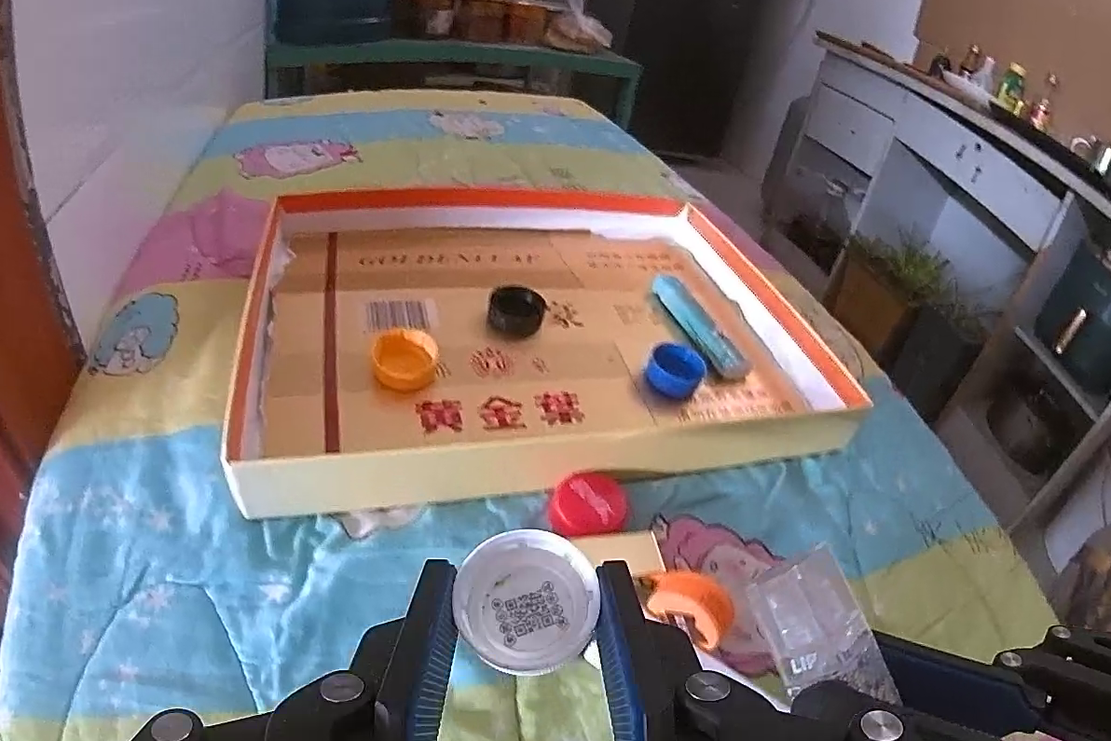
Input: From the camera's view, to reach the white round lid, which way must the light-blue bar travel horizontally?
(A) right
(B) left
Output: (B)
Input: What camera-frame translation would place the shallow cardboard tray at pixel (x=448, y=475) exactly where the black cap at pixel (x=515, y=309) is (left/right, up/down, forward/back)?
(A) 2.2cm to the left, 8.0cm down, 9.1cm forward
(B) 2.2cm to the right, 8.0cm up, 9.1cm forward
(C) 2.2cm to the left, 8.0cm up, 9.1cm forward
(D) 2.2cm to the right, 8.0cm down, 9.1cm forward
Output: (B)
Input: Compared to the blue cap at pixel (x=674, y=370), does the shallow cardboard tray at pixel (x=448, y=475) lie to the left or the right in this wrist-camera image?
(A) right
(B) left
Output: (B)
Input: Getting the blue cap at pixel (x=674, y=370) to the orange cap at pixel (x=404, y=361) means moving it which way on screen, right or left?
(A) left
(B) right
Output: (A)
